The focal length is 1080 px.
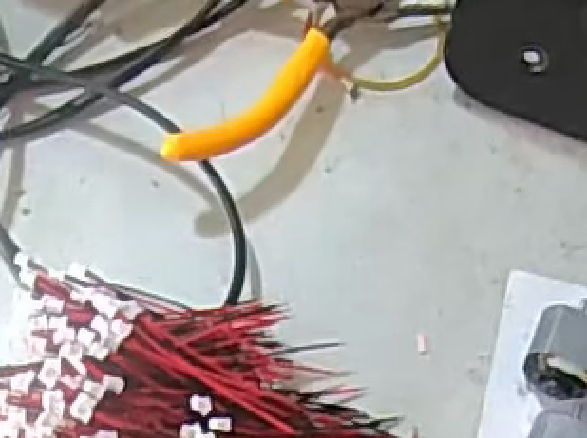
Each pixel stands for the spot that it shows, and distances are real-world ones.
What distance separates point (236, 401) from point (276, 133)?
98mm

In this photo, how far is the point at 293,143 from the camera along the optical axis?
1.117 feet

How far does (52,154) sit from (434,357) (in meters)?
0.132

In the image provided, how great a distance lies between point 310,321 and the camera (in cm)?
31.2

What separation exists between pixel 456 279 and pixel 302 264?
1.81 inches

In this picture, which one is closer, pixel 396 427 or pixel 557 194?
pixel 396 427

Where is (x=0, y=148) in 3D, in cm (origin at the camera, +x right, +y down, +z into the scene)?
(-9.1, -2.2, 33.5)

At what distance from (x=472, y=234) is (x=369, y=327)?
0.044m

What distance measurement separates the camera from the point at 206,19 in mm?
350

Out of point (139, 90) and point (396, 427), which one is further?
point (139, 90)

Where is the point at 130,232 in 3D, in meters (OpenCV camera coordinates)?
(-0.049, 0.004, 0.325)

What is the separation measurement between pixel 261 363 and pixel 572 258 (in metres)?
0.102

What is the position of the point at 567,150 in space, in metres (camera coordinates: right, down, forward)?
(0.086, -0.021, 0.342)

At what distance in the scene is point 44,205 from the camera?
32.8cm

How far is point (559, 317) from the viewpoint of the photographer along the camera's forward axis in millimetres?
300

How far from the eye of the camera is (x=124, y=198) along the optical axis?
33.0cm

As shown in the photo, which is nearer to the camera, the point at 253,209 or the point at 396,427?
the point at 396,427

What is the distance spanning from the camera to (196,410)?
0.887 ft

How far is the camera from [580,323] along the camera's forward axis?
0.301 metres

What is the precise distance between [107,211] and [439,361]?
109 mm

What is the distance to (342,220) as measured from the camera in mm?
329
